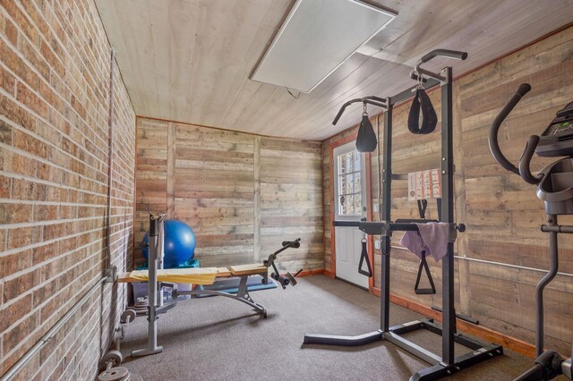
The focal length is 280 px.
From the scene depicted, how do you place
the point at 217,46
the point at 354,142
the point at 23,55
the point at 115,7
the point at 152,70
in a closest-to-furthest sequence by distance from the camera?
the point at 23,55 < the point at 115,7 < the point at 217,46 < the point at 152,70 < the point at 354,142

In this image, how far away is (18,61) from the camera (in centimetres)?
92

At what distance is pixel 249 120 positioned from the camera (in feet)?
12.6

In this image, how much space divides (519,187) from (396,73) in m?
1.38

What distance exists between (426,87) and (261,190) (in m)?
2.92

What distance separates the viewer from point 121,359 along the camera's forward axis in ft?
6.44

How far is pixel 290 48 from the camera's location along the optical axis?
2.05 m

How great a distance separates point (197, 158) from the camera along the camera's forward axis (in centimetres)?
412

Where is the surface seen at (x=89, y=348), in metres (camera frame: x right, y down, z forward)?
(-1.23, 0.99, 1.75)

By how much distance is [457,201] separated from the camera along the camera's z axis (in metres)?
2.66

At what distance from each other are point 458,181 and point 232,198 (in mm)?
2982

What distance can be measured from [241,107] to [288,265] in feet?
8.62

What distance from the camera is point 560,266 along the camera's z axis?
1.98 metres

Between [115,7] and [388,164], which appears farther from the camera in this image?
[388,164]

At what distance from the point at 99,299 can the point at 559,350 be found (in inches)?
129

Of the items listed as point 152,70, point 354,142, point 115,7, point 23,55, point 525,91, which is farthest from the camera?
point 354,142

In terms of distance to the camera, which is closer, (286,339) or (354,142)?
(286,339)

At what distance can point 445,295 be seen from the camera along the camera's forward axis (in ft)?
6.28

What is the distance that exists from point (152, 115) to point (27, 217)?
3098 mm

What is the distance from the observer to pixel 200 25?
1859mm

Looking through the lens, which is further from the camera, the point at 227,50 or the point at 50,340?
the point at 227,50

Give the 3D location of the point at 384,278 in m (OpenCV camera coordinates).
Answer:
(0.86, 0.78, 2.46)

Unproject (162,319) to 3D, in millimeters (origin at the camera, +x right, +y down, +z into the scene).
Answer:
(-1279, 1334, 2879)
